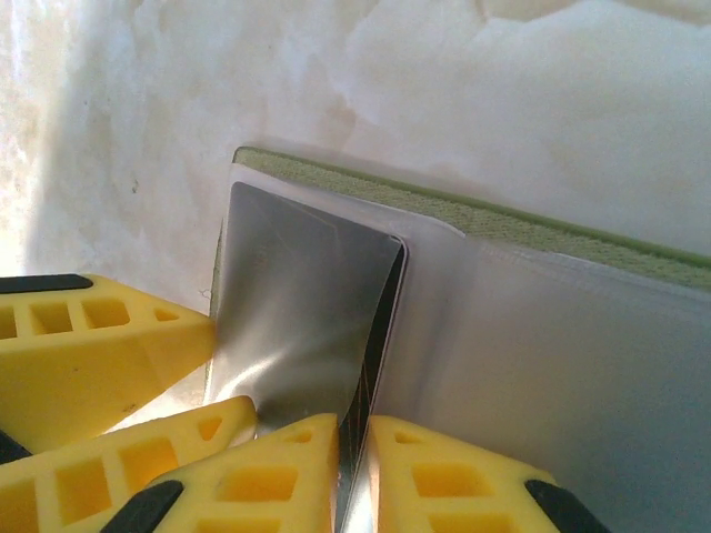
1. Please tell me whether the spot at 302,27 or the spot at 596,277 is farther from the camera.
The spot at 302,27.
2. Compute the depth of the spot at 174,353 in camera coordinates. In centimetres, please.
Around 12.4 centimetres.
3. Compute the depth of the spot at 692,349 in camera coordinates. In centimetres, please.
Around 6.6 centimetres.
